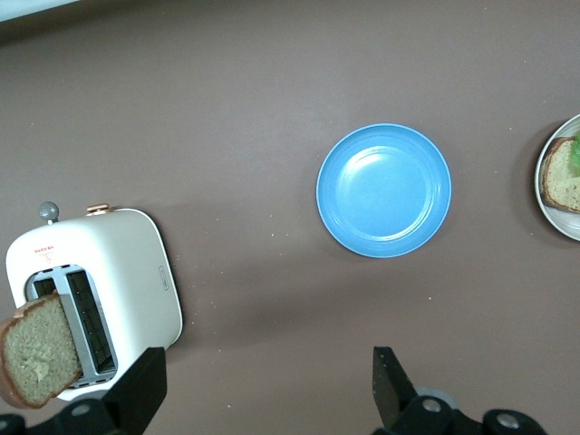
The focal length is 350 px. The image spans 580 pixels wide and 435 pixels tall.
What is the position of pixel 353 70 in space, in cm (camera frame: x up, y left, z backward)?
(22.7, -9.2, -52.5)

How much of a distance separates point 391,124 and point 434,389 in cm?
43.1

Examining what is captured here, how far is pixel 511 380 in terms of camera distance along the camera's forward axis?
56.5 cm

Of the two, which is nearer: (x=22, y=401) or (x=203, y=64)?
(x=22, y=401)

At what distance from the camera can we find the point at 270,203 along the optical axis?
0.55m

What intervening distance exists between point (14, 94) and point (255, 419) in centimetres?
65.5

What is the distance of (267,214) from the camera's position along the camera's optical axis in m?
0.55

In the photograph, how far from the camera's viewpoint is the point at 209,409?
593mm

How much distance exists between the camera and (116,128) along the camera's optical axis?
21.60 inches

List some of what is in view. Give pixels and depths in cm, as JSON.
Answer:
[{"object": "toaster", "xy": [136, 281], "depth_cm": 44.9}]

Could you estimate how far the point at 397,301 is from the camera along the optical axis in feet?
1.83

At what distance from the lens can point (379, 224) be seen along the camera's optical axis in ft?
1.76

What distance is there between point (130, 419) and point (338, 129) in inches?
18.99

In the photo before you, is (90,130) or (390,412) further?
(90,130)

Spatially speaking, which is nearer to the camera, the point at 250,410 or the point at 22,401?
the point at 22,401

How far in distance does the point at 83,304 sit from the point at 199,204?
0.21 m

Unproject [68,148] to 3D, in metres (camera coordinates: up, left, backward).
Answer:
(0.117, 0.358, -0.555)

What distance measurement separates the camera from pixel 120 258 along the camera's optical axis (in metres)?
0.43
